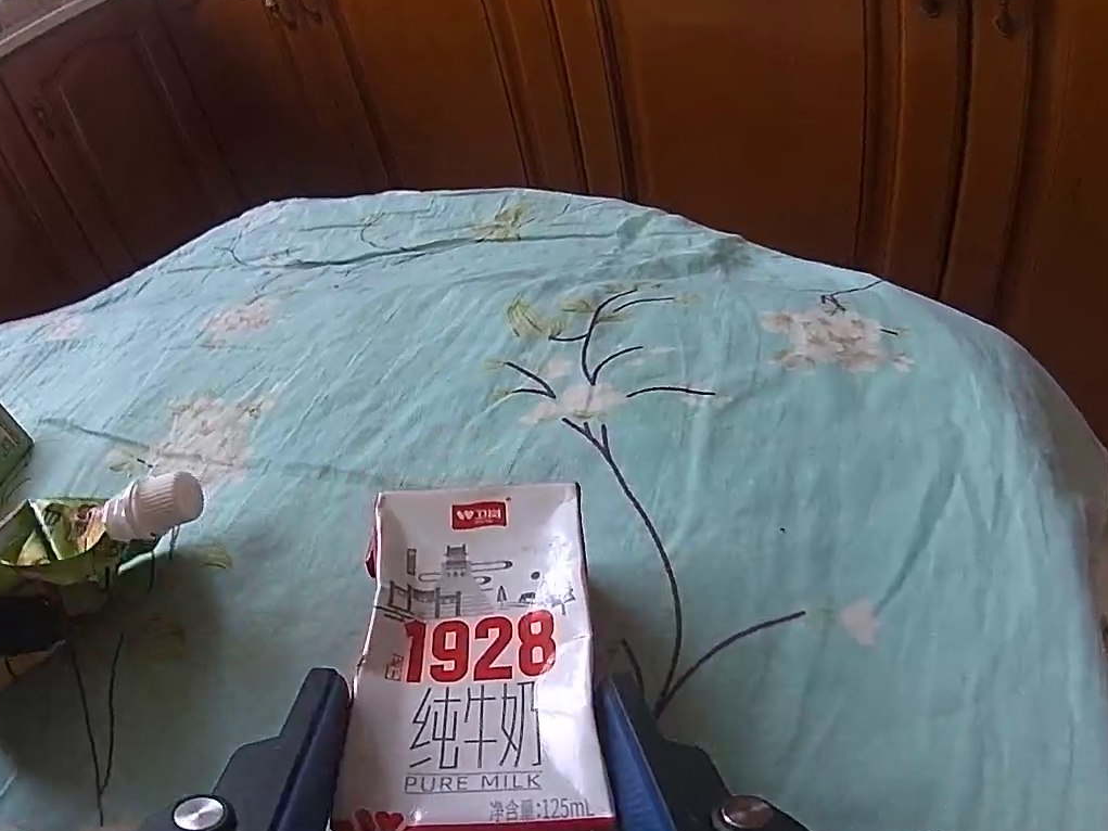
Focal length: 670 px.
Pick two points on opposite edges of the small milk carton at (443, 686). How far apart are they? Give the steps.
Real size ≈ 4.2 cm
Opposite edges: (353, 691), (591, 678)
Size in the image = sqrt((591 - 353)^2 + (691 - 678)^2) = 238 px
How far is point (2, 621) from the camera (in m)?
0.162
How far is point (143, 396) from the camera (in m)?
0.284
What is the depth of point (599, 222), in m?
0.389
